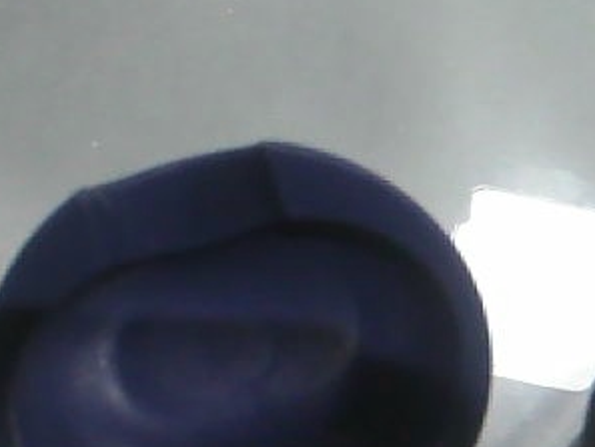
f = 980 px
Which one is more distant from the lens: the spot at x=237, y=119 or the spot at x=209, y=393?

The spot at x=237, y=119.

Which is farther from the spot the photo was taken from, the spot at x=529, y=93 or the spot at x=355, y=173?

The spot at x=529, y=93.

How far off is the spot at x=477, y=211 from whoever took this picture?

17.8 centimeters.

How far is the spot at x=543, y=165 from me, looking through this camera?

17.7 centimeters.

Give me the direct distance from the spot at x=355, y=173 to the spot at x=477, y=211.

7.2 centimeters.

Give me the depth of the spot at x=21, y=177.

16.9 centimeters.

